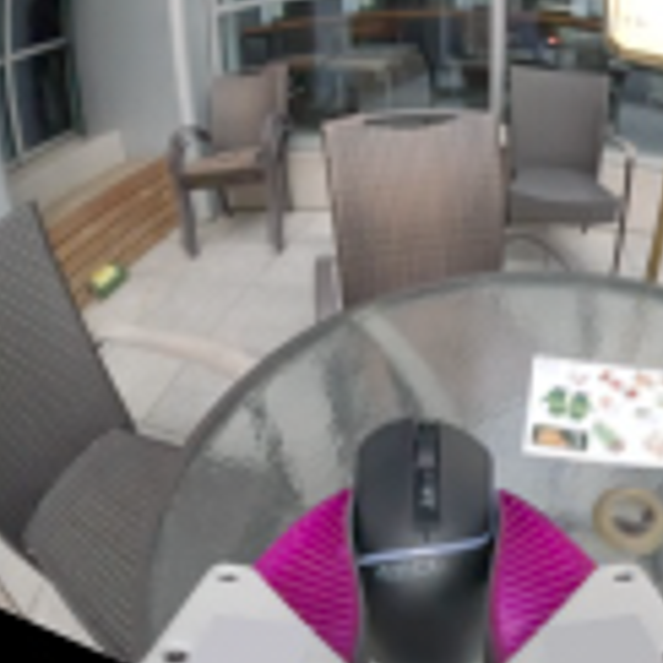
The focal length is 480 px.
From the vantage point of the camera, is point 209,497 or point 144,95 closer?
point 209,497

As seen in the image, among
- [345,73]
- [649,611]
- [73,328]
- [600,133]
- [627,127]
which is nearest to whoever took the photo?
[649,611]

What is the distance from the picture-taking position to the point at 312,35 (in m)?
2.588

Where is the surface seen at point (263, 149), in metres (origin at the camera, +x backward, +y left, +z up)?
(-2.289, 0.373, 0.914)

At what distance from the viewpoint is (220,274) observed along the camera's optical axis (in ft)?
8.205

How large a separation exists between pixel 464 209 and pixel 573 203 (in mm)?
858

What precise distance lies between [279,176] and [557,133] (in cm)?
146.6

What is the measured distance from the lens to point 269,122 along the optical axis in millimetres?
2276

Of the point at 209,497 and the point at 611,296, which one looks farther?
the point at 611,296

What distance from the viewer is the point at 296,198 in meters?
3.089

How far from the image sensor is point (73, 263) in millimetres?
2339

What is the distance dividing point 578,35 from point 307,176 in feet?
6.226

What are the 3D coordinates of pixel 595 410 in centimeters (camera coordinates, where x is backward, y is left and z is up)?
(-46.0, -28.5, -9.0)

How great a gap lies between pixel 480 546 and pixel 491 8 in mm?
2707

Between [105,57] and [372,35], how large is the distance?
1884mm

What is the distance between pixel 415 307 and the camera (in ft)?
2.182

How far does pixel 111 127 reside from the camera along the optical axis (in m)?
2.958

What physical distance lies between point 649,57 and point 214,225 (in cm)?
281.5

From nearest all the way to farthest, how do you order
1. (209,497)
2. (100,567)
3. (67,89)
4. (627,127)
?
1. (209,497)
2. (100,567)
3. (627,127)
4. (67,89)

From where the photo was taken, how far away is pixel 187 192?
8.202ft

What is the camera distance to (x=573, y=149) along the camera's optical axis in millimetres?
2083

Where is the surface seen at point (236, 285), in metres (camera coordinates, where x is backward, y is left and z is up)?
(-2.377, 0.488, 0.229)

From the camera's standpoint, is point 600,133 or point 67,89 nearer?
point 600,133
